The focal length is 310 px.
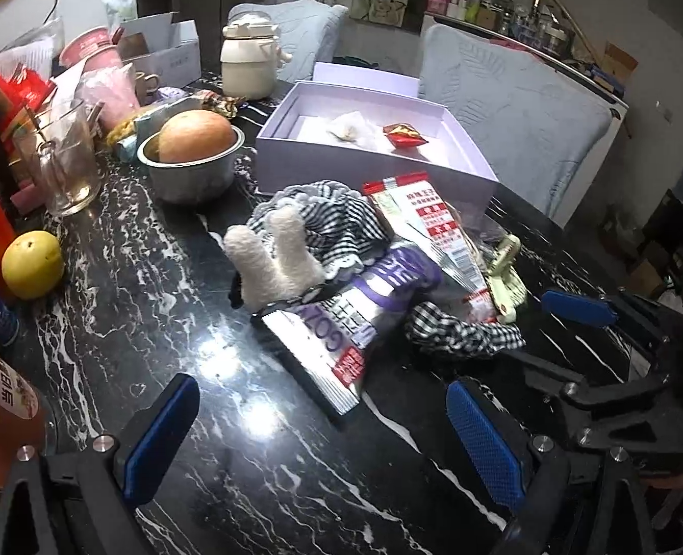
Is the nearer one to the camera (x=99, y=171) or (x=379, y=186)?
(x=379, y=186)

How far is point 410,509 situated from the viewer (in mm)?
130

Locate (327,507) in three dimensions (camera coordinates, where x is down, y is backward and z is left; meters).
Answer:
(0.116, -0.127, 0.005)

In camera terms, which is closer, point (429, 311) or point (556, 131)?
point (429, 311)

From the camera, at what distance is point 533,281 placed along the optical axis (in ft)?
0.859

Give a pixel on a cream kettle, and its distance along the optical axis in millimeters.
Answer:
[248, 60], 395 millimeters

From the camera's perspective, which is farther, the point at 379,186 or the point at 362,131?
the point at 362,131

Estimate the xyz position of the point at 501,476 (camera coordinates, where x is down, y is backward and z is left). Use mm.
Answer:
(54, -65, -45)

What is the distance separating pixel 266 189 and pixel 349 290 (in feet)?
0.529

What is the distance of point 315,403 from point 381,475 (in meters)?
0.055

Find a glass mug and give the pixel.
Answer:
(67, 167)

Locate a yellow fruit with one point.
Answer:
[33, 264]

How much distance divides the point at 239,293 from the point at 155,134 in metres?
0.184

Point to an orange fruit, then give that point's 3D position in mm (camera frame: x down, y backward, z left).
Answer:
(196, 136), at (-115, -215, 115)

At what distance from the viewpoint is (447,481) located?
14.2 cm

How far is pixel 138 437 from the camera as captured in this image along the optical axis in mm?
65

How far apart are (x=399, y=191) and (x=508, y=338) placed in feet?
0.433

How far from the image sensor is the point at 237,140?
24.7 cm

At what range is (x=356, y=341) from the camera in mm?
151

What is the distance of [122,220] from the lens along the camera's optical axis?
0.777 ft

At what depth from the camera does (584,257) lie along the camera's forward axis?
314mm

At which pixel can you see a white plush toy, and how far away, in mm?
[269,263], 169 mm

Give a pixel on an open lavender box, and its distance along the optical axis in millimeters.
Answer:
(373, 157), 247 millimeters
